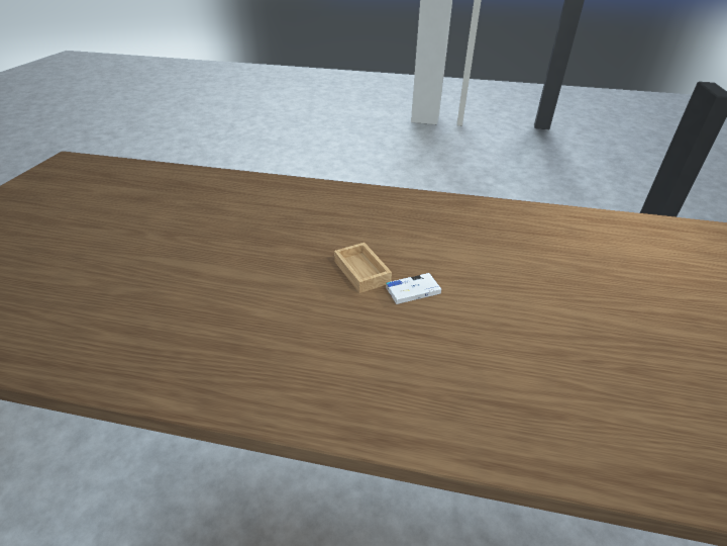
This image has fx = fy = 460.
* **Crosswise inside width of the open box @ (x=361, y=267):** 2 in
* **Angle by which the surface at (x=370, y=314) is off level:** 0 degrees
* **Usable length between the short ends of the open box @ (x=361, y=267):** 3 in
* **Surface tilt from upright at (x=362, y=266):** 90 degrees
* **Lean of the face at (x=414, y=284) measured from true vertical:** 90 degrees
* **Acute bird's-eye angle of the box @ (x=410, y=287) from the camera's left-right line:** 20 degrees
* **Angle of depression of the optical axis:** 38 degrees
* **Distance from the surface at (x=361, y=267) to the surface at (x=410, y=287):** 4 in
